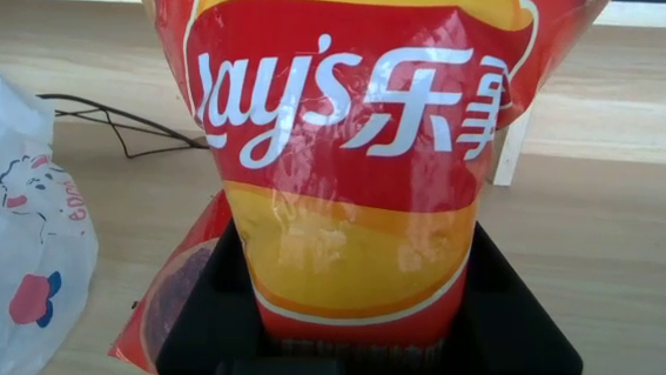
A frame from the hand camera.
Behind the chip bag at <355, 155>, at a greater camera distance, sits the surface at <141, 149>, by 0.390 metres.
The surface at <543, 319> lies at roughly 0.075 metres from the camera.
For the surface at <397, 93> versus the surface at <644, 330>, closer to the camera is the surface at <397, 93>.
The camera is separated from the surface at <343, 221> by 0.063 metres.
Looking through the camera, the surface at <663, 206> is about 0.399 metres away.
